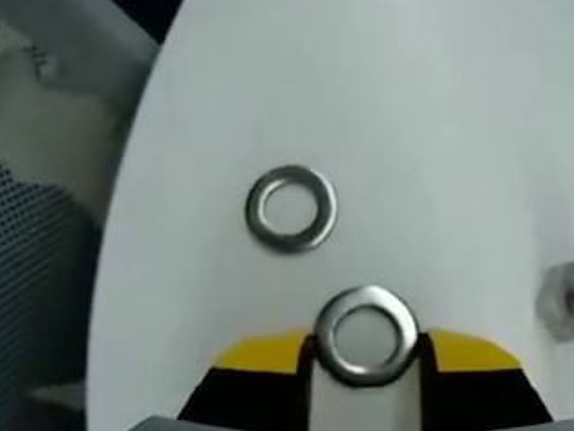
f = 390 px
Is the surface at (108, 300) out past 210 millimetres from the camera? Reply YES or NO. NO.
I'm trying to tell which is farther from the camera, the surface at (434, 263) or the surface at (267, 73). The surface at (267, 73).
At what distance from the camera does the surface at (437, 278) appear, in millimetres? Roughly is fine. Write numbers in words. One hundred thirty millimetres.
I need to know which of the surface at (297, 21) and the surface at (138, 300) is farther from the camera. The surface at (297, 21).
